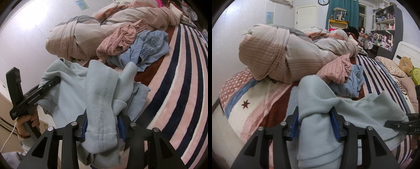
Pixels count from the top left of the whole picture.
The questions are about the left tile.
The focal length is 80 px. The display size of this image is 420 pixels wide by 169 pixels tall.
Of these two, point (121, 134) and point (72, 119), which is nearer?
point (121, 134)

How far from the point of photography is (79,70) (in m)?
0.23

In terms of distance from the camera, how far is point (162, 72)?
209 millimetres

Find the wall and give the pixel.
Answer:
(26, 32)

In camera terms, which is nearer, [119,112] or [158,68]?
[119,112]

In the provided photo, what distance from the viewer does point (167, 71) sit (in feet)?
0.66

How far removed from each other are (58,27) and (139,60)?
494mm

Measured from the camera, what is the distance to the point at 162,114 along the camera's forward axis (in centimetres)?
14.7

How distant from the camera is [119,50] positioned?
0.26m

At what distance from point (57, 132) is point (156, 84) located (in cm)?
25.4

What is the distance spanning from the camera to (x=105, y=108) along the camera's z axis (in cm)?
8.0

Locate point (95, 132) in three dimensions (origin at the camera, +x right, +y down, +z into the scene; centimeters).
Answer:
(-0.6, 3.7, 6.1)

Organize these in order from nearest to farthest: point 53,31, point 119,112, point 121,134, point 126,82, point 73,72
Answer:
point 121,134
point 119,112
point 126,82
point 73,72
point 53,31

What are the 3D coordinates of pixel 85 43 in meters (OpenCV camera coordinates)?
(-0.085, -0.234, 0.363)

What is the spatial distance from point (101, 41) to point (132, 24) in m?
0.17

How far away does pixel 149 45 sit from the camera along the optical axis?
23.5 cm

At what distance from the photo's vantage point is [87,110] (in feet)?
0.26

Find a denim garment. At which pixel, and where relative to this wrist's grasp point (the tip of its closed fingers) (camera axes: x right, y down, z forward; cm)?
[149,52], offset (17.5, -17.1, 10.7)

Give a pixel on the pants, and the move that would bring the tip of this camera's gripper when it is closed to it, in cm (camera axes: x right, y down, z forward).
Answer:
(101, 98), offset (-0.2, -2.5, -4.5)

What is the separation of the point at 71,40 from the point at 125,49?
29.7 centimetres
